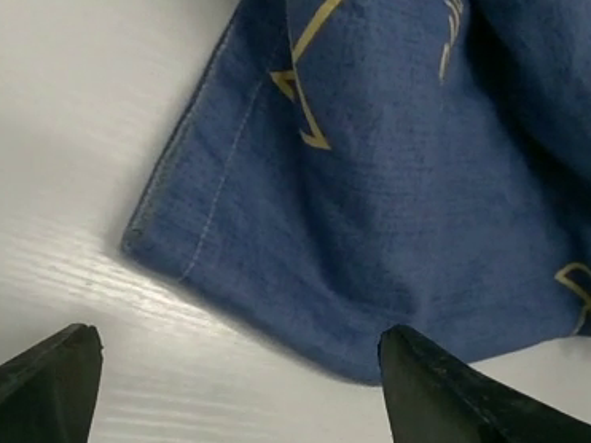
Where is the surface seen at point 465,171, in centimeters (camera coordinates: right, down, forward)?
(8.1, -2.3, 30.3)

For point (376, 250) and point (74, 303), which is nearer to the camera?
point (74, 303)

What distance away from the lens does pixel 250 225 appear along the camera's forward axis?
22.7cm

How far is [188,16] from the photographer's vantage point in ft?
0.724

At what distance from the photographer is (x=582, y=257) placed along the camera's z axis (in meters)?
0.347

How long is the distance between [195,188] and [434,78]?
9.5cm

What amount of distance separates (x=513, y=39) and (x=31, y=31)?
0.201m

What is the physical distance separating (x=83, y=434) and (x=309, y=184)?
0.125m

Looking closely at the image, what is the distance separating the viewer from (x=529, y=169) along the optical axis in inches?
13.13

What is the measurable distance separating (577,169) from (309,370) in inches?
6.90

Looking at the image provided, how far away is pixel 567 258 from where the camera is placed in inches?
13.77

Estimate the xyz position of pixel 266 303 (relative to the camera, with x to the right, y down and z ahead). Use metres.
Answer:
(-0.011, 0.030, 0.226)

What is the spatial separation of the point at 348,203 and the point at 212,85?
63mm

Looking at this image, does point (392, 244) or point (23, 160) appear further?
point (392, 244)

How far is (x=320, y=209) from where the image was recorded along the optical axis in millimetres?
232

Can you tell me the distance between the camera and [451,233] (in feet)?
0.965

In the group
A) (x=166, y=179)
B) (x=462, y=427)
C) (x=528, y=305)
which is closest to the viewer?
(x=462, y=427)

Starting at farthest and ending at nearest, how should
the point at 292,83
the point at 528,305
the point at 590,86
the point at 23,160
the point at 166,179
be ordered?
the point at 528,305 → the point at 590,86 → the point at 292,83 → the point at 166,179 → the point at 23,160

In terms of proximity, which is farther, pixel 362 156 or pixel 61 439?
pixel 362 156

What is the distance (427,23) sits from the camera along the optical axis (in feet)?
0.750

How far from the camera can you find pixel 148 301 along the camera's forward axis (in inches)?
7.98

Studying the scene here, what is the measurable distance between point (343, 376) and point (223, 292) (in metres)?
0.070

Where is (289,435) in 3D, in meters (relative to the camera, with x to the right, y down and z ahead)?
(-0.002, 0.082, 0.232)
